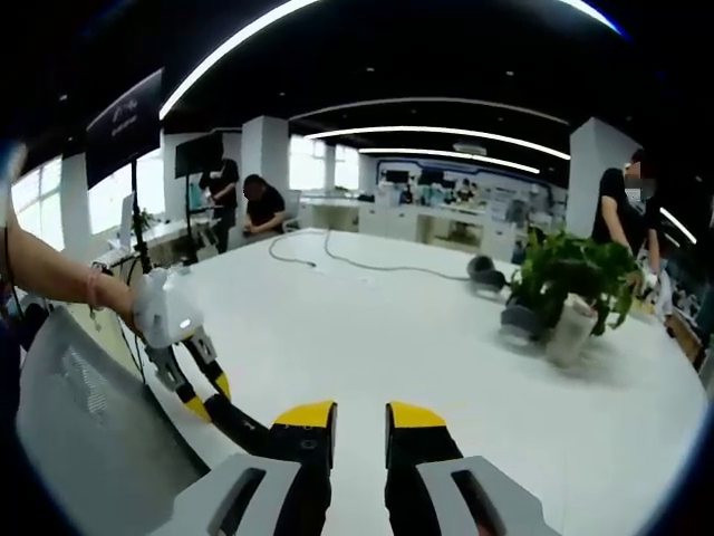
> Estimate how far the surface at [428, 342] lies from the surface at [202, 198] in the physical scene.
77.6 inches
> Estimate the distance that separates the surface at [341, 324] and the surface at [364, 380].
6.3 inches
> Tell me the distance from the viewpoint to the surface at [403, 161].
206.1 inches
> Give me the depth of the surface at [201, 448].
7.7 inches
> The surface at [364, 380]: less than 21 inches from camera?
yep
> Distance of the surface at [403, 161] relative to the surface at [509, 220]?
141.9 inches
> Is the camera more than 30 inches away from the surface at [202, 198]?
yep
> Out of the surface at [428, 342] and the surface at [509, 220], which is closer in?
the surface at [428, 342]
